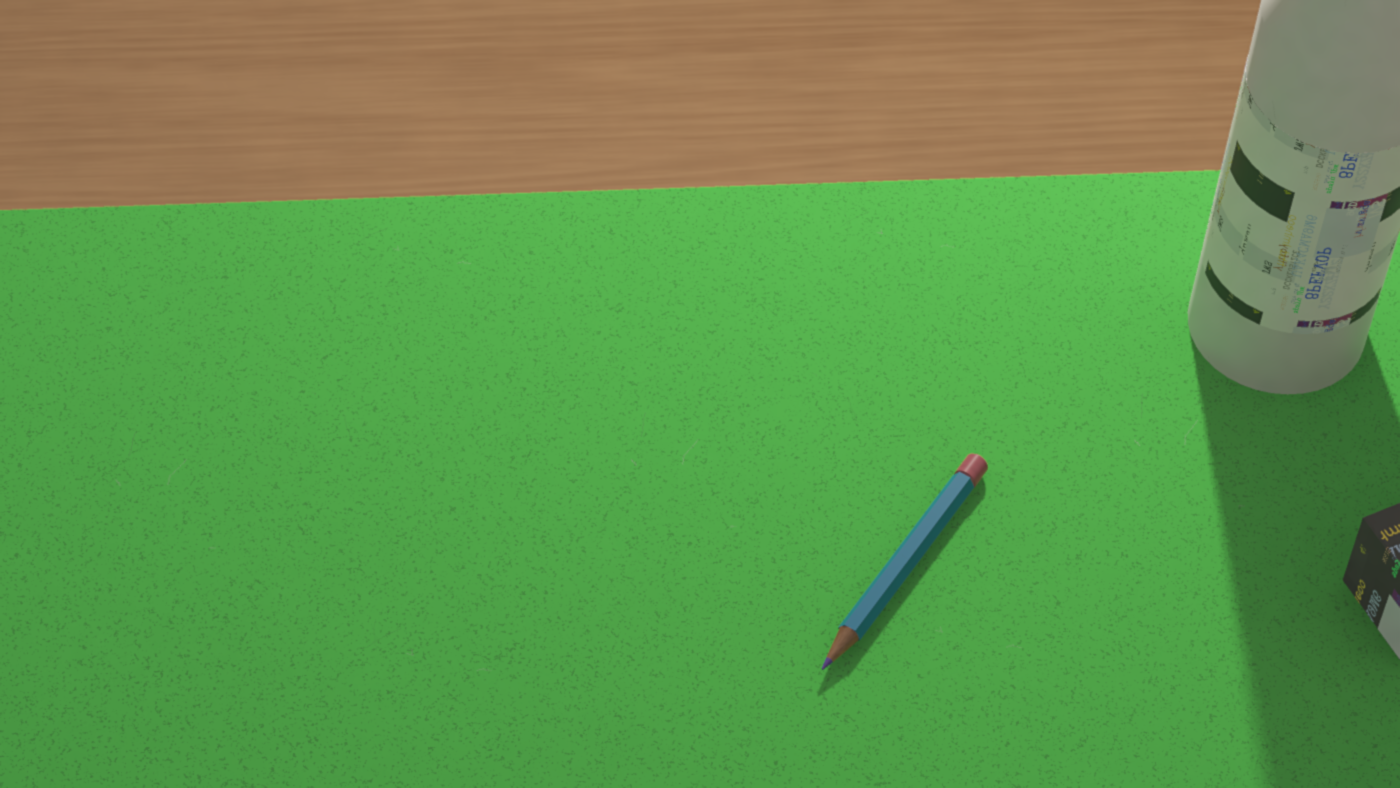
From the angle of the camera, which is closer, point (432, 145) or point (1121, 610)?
point (1121, 610)

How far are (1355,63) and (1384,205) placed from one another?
85 millimetres

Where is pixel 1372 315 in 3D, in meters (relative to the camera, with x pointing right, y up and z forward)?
(0.280, 0.033, 1.439)

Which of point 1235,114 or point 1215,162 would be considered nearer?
point 1235,114

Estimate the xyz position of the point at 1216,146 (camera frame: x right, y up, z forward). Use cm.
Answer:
(35.8, 17.1, 239.0)

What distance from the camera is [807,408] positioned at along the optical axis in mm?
1433

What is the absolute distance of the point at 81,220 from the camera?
1.48m

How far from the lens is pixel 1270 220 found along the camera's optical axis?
1374 millimetres

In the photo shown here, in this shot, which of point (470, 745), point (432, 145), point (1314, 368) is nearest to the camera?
point (470, 745)

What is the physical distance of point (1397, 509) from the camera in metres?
1.36

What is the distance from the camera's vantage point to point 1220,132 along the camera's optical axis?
2.40 metres

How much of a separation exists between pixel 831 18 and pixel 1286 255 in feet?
3.60

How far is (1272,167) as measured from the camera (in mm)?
1354

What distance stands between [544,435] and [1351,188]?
34.0 centimetres

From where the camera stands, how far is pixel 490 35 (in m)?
2.43

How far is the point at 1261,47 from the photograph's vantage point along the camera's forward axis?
4.358ft

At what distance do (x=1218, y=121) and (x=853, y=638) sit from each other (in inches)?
44.49
